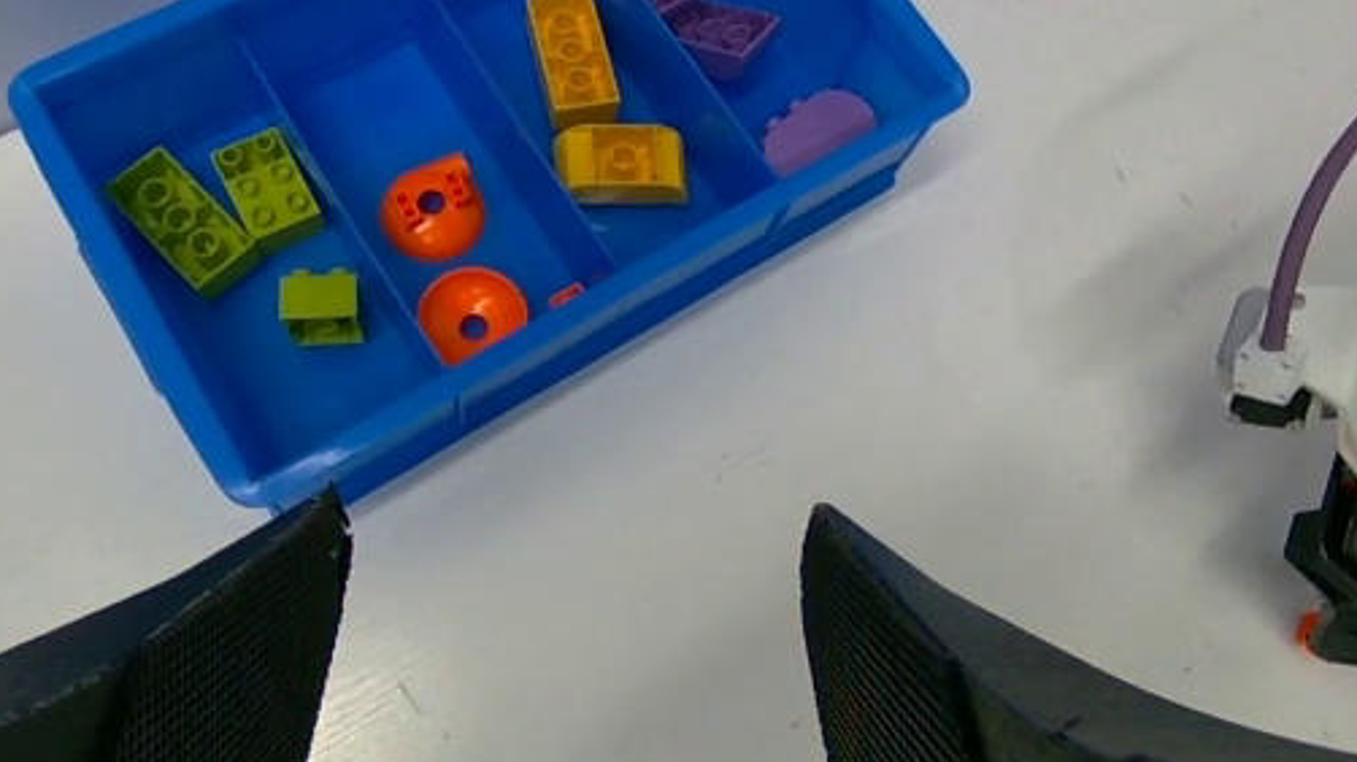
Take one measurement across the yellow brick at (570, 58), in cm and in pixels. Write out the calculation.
Physical size ≈ 3.3 cm
Endpoints: (540, 66), (605, 49)
Size in the image = √((605 - 540)² + (66 - 49)²) = 67 px
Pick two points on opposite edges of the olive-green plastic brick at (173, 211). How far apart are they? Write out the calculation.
Physical size ≈ 6.9 cm
Endpoints: (133, 169), (237, 279)
Size in the image = √((237 - 133)² + (279 - 169)²) = 151 px
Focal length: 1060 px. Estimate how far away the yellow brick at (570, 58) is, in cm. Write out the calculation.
Distance = focal length · physical size / size in the image = 1060 · 3.3 / 67 = 52.2 cm
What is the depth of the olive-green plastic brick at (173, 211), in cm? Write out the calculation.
Distance = focal length · physical size / size in the image = 1060 · 6.9 / 151 = 48.4 cm
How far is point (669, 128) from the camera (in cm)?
49.6
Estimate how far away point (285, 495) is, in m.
0.37
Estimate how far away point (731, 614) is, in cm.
45.8
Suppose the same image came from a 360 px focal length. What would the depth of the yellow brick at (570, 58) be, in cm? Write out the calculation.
Distance = focal length · physical size / size in the image = 360 · 3.3 / 67 = 17.7 cm
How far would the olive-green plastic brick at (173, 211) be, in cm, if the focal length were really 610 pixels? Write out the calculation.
Distance = focal length · physical size / size in the image = 610 · 6.9 / 151 = 27.9 cm
